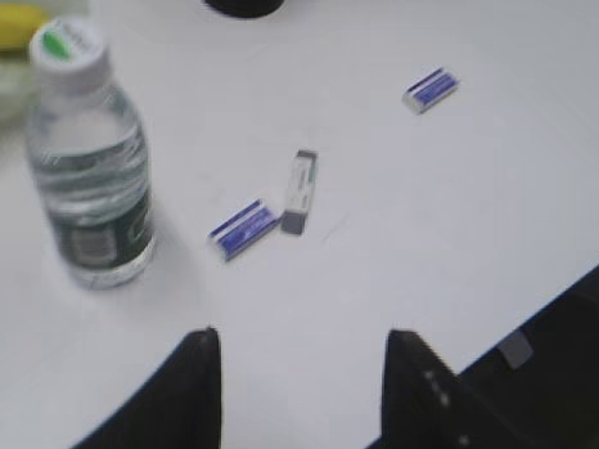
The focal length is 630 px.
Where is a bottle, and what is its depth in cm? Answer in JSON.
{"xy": [84, 135], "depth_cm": 29.0}
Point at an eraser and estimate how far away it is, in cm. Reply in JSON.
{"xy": [440, 84], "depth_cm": 51.0}
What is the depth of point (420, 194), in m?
0.458
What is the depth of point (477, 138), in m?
0.494
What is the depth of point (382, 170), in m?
0.467
